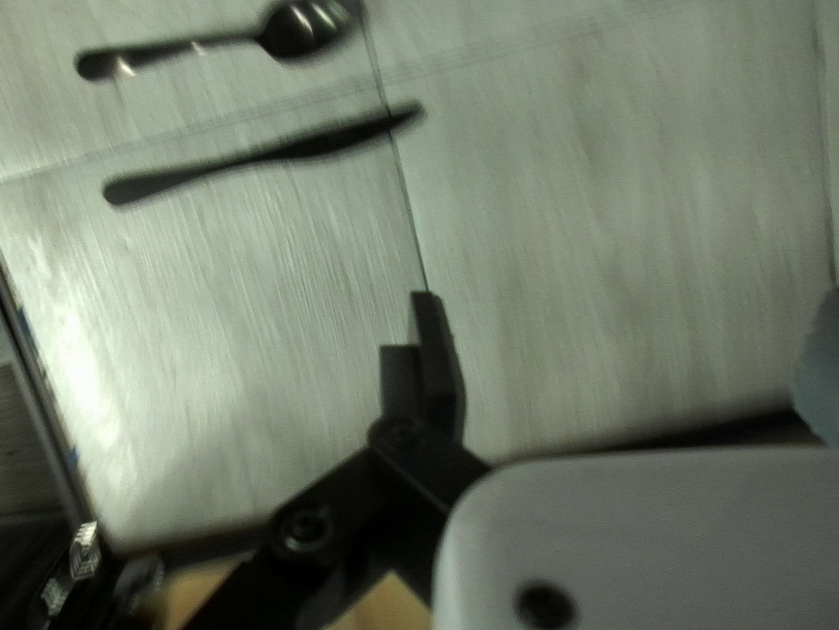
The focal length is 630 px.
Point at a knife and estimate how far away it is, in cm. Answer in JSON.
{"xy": [129, 189], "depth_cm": 48.6}
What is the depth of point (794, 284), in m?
0.507
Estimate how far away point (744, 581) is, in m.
0.068
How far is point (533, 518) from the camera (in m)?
0.077
